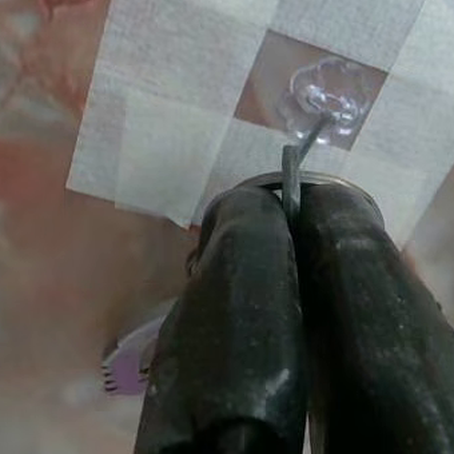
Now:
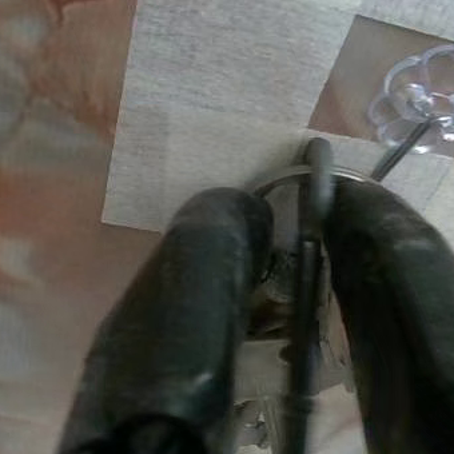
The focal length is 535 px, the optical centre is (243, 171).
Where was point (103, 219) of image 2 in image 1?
[67, 186]
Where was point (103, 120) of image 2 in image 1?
[75, 99]
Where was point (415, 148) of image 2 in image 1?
[317, 140]
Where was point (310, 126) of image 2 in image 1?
[235, 115]
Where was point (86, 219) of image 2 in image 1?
[52, 185]
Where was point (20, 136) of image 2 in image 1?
[7, 108]
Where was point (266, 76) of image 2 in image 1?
[201, 73]
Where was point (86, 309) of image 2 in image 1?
[43, 274]
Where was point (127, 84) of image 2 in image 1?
[96, 71]
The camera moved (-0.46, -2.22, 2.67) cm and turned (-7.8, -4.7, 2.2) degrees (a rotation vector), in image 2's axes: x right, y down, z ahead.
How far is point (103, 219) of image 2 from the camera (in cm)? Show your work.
Match in image 1: (67, 186)
Lens distortion: small
Without the rotation = (67, 186) rotated by (7.8, 4.7, -2.2) degrees = (113, 119)
Disparity in y = 119 - 219 = -100 px
Pixels from centre = 119 - 171 = -52 px
Depth = (focal length * move down - pixels from centre * move ahead) / disparity = (535 * (-2.22) - (-52) * 2.67) / (-100) = (-1187.7 - (-138.84)) / (-100) = -1048.86 / (-100) = 10.5 cm
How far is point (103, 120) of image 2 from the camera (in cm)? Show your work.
Match in image 1: (75, 99)
Lens distortion: small
Without the rotation = (75, 99) rotated by (7.8, 4.7, -2.2) degrees = (114, 31)
Disparity in y = 31 - 120 = -89 px
Pixels from centre = 31 - 171 = -140 px
Depth = (focal length * move down - pixels from centre * move ahead) / disparity = (535 * (-2.22) - (-140) * 2.67) / (-89) = (-1187.7 - (-373.8)) / (-89) = -813.9 / (-89) = 9.1 cm
